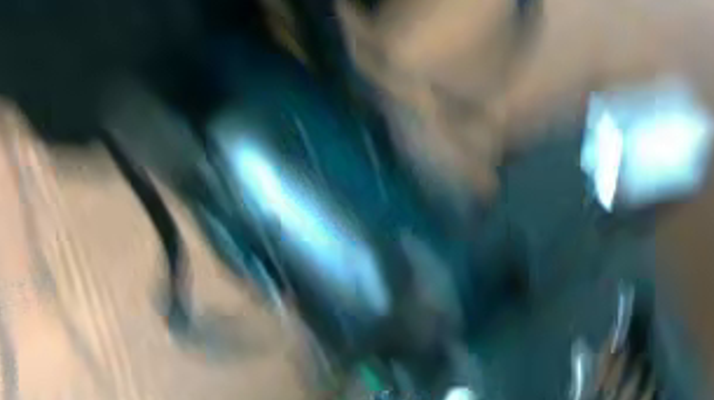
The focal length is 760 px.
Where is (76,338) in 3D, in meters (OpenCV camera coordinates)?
(-0.173, 0.086, 0.486)

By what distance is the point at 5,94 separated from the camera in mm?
147

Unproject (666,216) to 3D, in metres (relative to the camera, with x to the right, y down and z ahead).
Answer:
(0.158, 0.008, 0.375)

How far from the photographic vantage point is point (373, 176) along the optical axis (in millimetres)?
177

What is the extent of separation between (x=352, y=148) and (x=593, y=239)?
61 millimetres

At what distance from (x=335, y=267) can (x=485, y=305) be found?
0.04 meters

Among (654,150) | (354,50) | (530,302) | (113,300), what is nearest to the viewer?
(530,302)

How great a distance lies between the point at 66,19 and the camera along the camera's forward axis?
14.7 centimetres

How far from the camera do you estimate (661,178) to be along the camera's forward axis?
222mm

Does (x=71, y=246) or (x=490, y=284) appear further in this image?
(x=71, y=246)

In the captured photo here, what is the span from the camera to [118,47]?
15.8 centimetres

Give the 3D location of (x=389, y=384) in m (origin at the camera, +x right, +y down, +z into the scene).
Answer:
(0.008, 0.041, 0.169)

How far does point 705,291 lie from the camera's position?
0.34 meters

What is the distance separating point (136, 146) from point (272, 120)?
0.103 feet

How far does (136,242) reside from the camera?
0.52 metres

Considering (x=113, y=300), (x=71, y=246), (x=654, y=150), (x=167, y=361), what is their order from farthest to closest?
(x=71, y=246) → (x=113, y=300) → (x=167, y=361) → (x=654, y=150)

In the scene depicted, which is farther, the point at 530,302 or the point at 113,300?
the point at 113,300

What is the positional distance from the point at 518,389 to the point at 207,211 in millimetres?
84

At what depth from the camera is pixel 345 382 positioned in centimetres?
17.6

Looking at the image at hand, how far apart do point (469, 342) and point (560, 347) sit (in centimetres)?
2.0

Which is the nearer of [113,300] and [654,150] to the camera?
[654,150]

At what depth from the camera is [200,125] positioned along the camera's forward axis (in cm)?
18.2

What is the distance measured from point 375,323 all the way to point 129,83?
0.240ft
